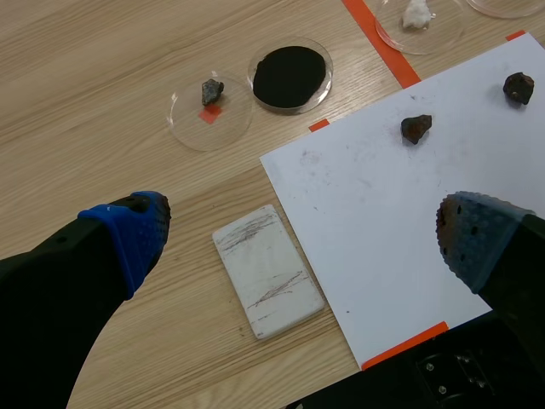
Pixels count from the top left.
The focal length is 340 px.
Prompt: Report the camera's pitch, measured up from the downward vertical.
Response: ~20 degrees

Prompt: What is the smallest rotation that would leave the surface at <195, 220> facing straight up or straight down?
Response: ~0 degrees

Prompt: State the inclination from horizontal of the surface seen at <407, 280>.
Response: ~1 degree

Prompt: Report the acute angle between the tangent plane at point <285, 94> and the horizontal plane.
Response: ~1 degree

